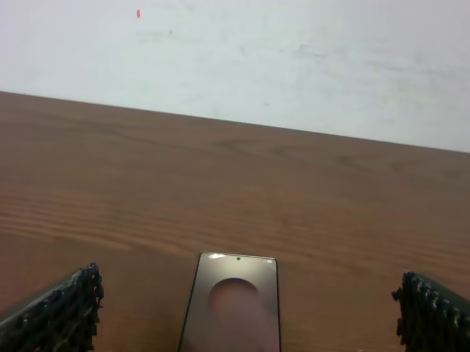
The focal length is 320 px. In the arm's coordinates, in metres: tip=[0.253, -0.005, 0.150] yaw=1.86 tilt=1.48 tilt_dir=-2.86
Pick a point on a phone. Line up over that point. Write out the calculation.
Phone: at (231, 324)
Going straight down, the gripper lands: below the picture
Offset right in the picture ≈ 0.003 m
Offset up in the picture ≈ 0.097 m
Picture right, in the arm's axes = (cos(yaw), sin(yaw)) = (cos(1.86), sin(1.86)) = (-0.285, 0.958)
Picture up, in the arm's axes = (-sin(yaw), cos(yaw)) = (-0.958, -0.285)
Move = offset right · picture right + offset up · picture up = 0.003 · (-0.285, 0.958) + 0.097 · (-0.958, -0.285) = (-0.094, -0.025) m
Goal = tip + move = (0.253, -0.005) + (-0.094, -0.025) = (0.159, -0.030) m
Length of the move = √((-0.094)² + (-0.025)²) = 0.097 m
Lined up before the move (within 0.02 m)? 0.097 ≥ 0.02, so no
